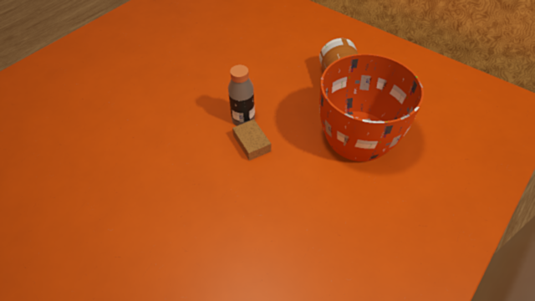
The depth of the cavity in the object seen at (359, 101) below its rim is 4.6 in.
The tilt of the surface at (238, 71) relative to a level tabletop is 0 deg.
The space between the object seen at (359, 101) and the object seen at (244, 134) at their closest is 3.6 in.
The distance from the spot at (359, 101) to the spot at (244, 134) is 8.8 in.
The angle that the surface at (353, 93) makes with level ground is 76 deg.
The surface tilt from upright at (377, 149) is 11 deg.
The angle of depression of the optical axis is 52 deg.
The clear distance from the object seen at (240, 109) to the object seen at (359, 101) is 4.5 in.
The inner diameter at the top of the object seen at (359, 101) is 6.0 in.
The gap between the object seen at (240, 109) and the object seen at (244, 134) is 0.3 in.
